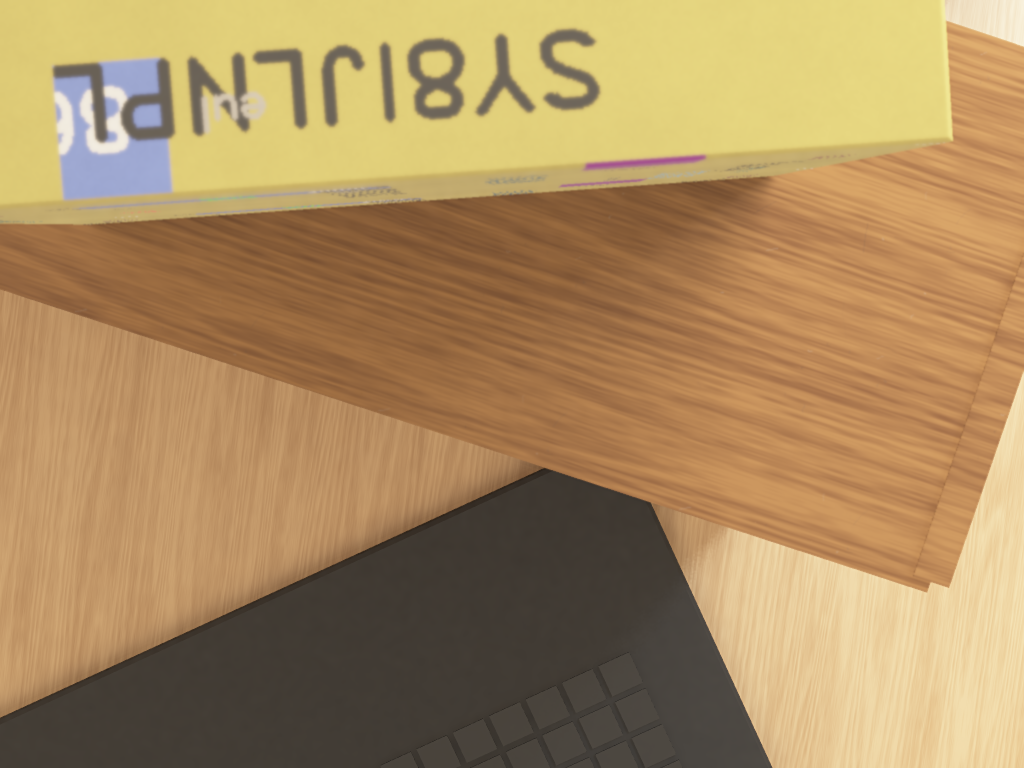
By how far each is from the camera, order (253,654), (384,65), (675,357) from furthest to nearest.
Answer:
(253,654) → (675,357) → (384,65)

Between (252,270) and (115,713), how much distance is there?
454 mm

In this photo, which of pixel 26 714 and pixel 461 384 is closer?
pixel 461 384

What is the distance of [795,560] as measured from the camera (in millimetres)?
1102

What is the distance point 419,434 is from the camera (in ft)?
3.600

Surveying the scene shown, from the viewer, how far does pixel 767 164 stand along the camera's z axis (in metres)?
0.514

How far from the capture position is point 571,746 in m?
1.095

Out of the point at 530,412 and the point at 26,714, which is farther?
the point at 26,714

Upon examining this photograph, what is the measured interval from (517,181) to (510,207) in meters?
0.190

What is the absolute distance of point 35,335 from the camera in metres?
1.093

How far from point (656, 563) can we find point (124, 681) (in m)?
0.258

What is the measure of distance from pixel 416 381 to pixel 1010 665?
506 millimetres

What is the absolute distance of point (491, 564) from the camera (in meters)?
1.090

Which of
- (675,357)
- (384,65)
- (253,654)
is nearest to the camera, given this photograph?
(384,65)

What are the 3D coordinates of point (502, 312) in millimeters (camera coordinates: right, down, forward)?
(-3, -22, 697)

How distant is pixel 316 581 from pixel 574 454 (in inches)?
16.20

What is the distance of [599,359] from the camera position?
0.698 meters

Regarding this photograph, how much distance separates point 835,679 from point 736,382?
440mm

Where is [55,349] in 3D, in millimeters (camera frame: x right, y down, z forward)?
(-217, -16, 1094)

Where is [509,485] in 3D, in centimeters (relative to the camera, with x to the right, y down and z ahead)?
(-0.1, 4.8, 109.0)

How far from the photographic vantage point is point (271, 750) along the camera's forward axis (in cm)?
109.5

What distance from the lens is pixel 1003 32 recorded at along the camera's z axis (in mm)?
1086

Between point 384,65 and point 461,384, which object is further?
point 461,384
